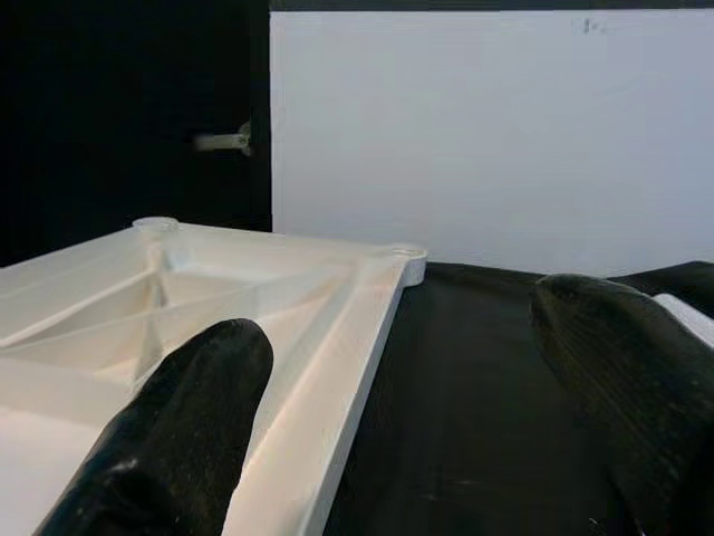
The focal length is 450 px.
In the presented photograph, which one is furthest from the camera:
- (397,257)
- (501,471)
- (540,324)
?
(397,257)

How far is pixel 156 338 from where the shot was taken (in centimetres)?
33.7

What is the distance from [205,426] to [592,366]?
0.064m

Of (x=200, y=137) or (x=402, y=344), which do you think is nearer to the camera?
(x=402, y=344)

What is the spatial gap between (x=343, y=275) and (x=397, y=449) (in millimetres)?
236

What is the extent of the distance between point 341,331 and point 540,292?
0.903 ft

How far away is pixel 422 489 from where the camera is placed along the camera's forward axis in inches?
9.41

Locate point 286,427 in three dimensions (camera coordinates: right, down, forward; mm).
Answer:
(-38, 87, 240)

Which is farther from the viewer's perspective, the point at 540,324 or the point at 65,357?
the point at 65,357

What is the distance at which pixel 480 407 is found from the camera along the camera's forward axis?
12.69 inches

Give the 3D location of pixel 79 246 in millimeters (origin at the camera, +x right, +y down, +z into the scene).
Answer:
(-282, -17, 456)

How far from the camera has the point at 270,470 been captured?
211 millimetres

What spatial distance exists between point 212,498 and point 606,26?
651mm

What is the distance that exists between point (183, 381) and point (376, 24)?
633 mm

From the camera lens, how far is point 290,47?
64.6 cm

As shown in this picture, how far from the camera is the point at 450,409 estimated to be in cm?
31.5

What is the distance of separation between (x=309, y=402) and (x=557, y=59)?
1.723ft

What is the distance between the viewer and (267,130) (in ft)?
2.239

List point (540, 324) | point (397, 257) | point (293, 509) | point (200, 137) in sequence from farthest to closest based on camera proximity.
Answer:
point (200, 137), point (397, 257), point (293, 509), point (540, 324)

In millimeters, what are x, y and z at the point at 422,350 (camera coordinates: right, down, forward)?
(56, 76, 393)

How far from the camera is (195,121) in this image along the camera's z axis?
2.680 ft

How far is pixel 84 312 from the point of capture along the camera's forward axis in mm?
381

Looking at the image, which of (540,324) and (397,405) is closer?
(540,324)
